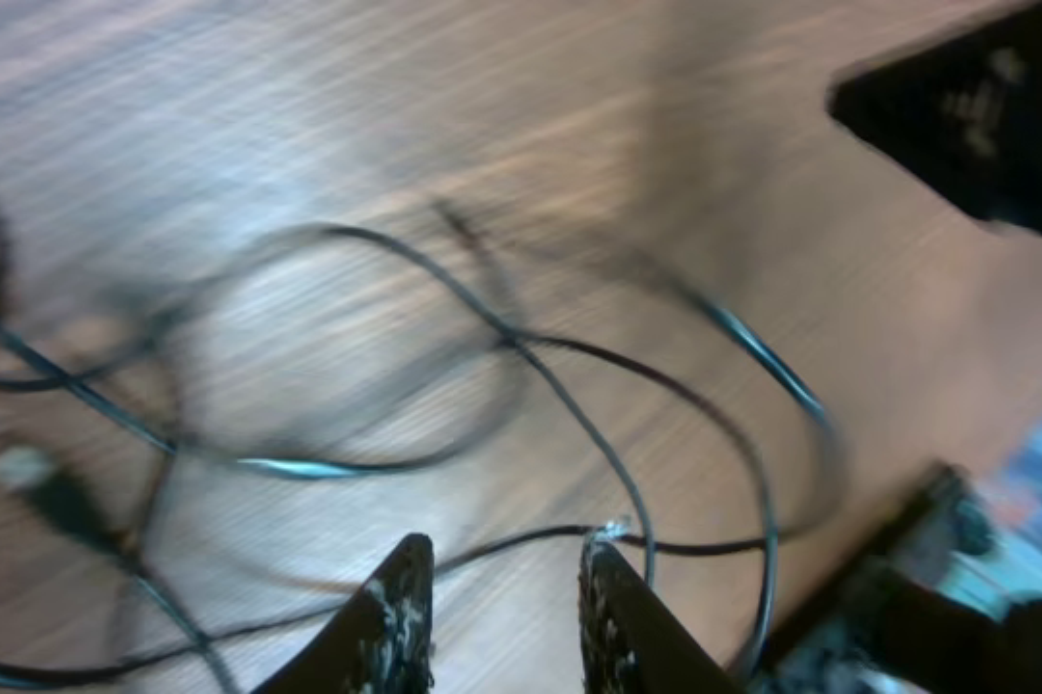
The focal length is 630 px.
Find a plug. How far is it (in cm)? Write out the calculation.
Position in the image: (54, 492)
Opposite edges: (4, 452), (122, 551)
Apparent size = sqrt((122 - 4)^2 + (551 - 452)^2) = 154 px
Actual size ≈ 5.5 cm
Distance from the camera = focal length * actual size / apparent size = 630 * 5.5 / 154 = 22.5 cm
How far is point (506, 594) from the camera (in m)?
0.330
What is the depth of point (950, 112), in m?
0.203
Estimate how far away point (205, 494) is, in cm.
25.6
